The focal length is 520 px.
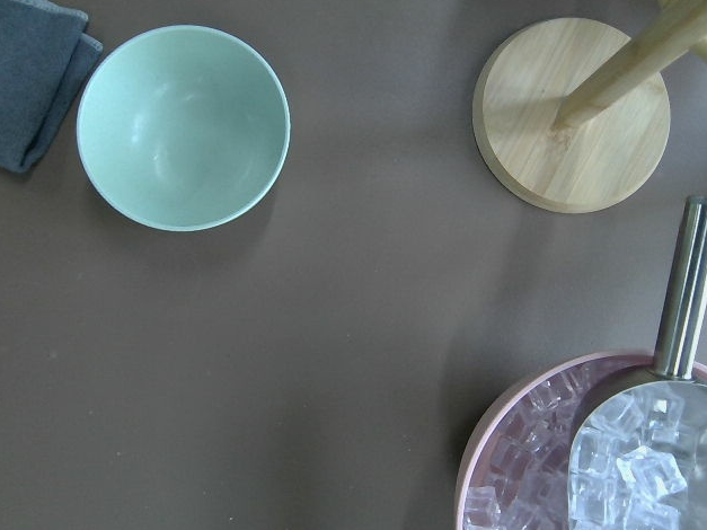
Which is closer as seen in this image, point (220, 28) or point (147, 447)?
point (147, 447)

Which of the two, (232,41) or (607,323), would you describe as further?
(607,323)

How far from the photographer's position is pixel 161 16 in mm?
396

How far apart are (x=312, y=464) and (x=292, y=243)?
16.0cm

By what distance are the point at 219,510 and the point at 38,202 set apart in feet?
0.85

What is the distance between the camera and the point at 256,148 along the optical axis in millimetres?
376

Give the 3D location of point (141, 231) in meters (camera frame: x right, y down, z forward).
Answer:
(-0.155, -0.024, 0.383)

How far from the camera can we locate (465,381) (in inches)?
15.08

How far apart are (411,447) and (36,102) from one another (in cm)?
36.8

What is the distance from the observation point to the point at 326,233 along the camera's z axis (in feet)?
1.27

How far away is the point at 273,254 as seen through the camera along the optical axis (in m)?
0.39

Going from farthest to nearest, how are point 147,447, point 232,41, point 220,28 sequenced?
point 220,28 > point 147,447 > point 232,41

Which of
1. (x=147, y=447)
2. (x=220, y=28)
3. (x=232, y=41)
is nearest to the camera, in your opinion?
(x=232, y=41)

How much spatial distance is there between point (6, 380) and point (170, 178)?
18.5cm

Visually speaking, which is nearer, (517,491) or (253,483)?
(517,491)

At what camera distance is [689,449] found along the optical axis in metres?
0.29

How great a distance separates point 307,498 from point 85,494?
0.16 m

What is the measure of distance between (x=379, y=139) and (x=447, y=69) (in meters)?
0.08

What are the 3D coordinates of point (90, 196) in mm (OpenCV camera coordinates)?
(-193, -50, 384)

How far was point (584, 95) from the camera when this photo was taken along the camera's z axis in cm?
34.6

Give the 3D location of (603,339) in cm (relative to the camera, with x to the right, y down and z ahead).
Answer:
(18.7, 5.6, 38.9)

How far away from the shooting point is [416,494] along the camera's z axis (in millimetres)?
376

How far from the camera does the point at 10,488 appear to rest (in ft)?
1.20
